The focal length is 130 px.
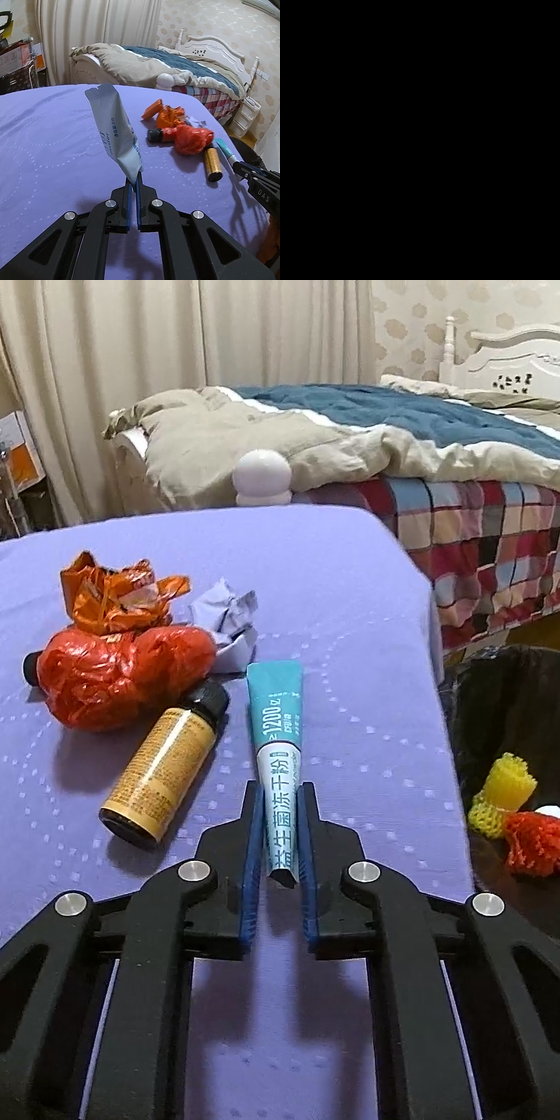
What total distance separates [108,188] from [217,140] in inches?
8.36

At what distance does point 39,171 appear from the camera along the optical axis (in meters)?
0.135

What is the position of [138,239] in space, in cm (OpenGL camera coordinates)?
(0.0, -10.0, -10.5)

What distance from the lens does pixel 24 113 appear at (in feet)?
0.691

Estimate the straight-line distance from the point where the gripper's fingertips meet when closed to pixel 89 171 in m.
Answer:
0.063

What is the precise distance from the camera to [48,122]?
0.207m

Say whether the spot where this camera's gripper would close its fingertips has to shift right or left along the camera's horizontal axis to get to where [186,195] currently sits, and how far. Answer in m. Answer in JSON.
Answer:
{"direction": "right", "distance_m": 0.067}

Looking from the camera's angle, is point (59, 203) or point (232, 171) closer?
point (59, 203)

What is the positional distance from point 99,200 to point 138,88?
13.26 inches

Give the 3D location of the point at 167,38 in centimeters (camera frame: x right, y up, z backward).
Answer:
(59.1, 206.5, -206.7)

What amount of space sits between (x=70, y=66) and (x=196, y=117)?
176.0 cm

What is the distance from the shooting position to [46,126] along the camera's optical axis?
19.9cm

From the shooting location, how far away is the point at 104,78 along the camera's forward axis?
689mm

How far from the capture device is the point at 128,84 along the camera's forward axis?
1.575ft

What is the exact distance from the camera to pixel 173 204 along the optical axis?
0.140 m

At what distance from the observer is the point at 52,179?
13.3cm

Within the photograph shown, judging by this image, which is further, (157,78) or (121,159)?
(157,78)

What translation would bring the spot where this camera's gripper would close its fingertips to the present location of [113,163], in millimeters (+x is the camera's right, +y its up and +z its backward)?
(-29, 8, -42)

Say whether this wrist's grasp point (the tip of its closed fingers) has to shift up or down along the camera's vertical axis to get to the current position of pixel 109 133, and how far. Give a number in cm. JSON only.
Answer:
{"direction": "up", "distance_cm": 4.4}

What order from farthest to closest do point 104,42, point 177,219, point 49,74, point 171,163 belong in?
1. point 104,42
2. point 49,74
3. point 171,163
4. point 177,219

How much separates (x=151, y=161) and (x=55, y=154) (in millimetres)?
139

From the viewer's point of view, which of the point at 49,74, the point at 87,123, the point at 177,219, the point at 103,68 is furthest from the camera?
the point at 49,74

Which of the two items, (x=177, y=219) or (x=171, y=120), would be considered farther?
(x=171, y=120)

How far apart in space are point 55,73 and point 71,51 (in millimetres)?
382

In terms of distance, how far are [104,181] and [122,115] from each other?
0.092 meters

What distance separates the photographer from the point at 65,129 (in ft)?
0.662

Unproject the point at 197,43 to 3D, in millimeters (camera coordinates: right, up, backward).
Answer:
(1075, 1772, -1763)
